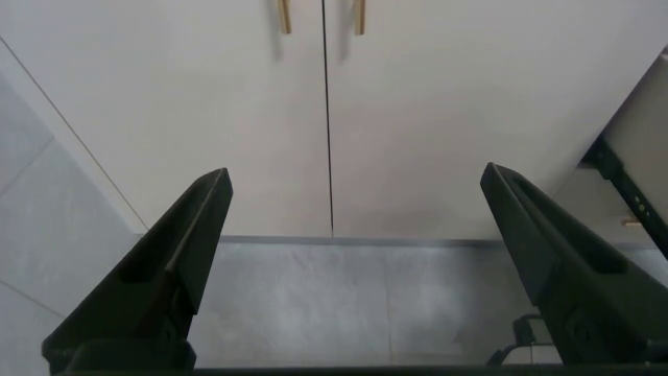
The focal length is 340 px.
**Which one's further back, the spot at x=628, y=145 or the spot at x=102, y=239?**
The spot at x=102, y=239.

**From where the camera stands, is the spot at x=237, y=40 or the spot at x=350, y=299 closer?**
The spot at x=237, y=40.

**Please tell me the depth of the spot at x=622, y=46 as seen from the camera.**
39.6 centimetres.

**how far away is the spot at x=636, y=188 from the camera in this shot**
46.0 centimetres.

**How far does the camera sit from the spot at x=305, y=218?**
65.1 centimetres.

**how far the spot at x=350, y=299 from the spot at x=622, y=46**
59.1 centimetres.

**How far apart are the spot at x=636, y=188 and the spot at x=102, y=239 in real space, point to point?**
85.3 centimetres.

